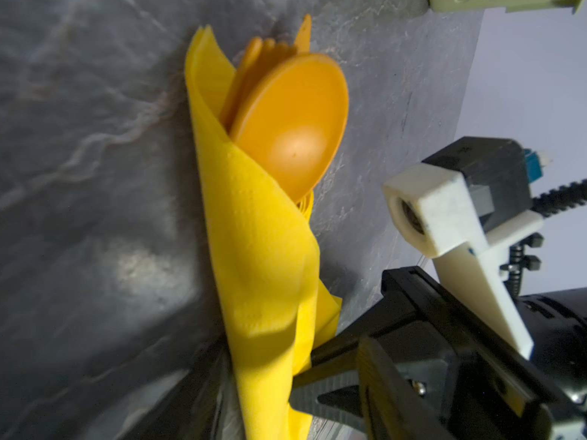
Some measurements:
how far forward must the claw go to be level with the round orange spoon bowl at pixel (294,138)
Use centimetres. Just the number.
0.7
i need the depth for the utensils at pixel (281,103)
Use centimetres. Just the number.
6.0
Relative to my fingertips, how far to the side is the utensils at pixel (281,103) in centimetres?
0.1 left
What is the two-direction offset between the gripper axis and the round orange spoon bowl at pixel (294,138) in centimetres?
0.2 right and 7.4 up
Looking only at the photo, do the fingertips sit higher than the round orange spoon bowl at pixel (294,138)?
no
